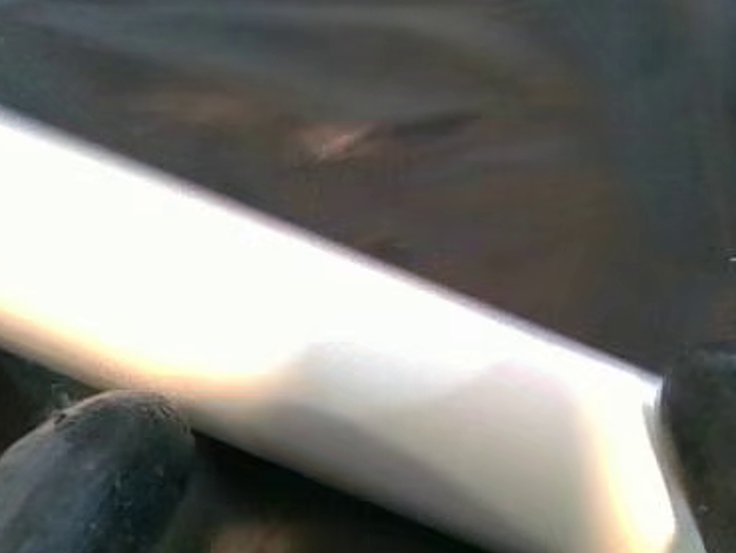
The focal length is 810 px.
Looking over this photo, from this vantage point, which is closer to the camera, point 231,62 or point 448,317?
point 448,317

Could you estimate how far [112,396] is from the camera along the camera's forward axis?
0.083 meters

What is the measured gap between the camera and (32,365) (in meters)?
0.112

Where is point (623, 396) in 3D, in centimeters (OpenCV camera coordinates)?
(3.2, 1.5, 9.9)

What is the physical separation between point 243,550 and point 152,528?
0.090ft

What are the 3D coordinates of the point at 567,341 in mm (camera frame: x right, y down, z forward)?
(31, 10, 123)

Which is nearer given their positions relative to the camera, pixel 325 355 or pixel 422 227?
pixel 325 355

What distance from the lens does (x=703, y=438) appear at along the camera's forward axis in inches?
3.27

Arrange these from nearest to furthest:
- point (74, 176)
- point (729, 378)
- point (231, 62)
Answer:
point (729, 378) < point (74, 176) < point (231, 62)

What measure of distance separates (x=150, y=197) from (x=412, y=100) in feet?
0.216

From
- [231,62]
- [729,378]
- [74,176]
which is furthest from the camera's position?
[231,62]

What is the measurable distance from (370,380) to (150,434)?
30 mm

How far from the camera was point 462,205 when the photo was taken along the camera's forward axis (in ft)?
0.472

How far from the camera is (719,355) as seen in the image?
0.086 meters

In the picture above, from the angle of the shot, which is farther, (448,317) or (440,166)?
(440,166)

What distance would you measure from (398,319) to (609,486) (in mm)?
33

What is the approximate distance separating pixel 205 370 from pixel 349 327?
0.020 m

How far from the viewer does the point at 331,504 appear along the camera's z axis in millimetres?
110

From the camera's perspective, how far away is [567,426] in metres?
0.097

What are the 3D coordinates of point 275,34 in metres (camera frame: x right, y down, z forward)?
(-0.019, -0.051, 0.172)

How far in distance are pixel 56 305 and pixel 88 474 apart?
4.3cm

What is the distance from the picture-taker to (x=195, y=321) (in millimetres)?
105

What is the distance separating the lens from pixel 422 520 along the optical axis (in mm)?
104
